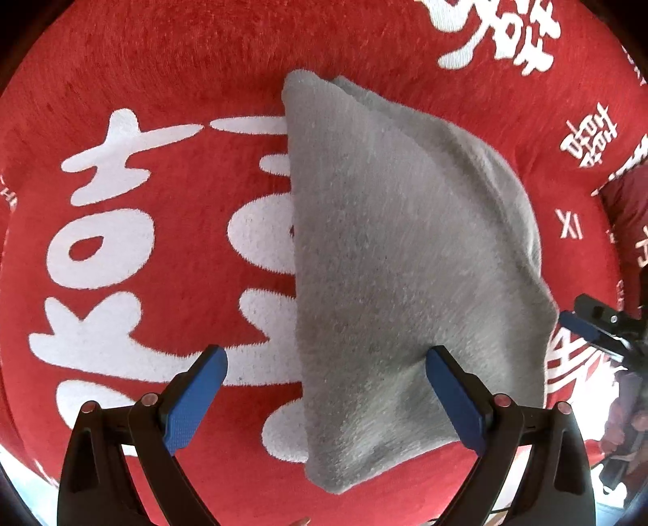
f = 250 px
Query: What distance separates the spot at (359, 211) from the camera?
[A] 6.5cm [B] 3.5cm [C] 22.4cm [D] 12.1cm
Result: [D] 12.1cm
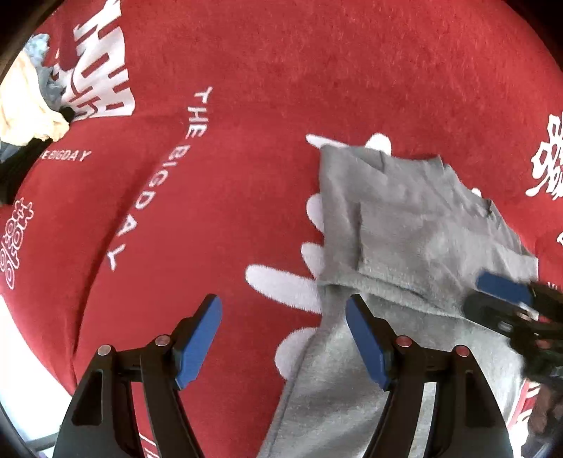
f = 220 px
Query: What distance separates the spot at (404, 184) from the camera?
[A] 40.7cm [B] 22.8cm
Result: [B] 22.8cm
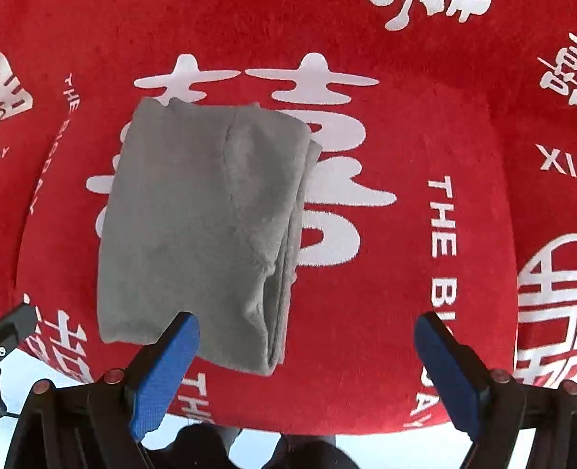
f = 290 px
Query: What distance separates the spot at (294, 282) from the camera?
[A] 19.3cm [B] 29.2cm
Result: [B] 29.2cm
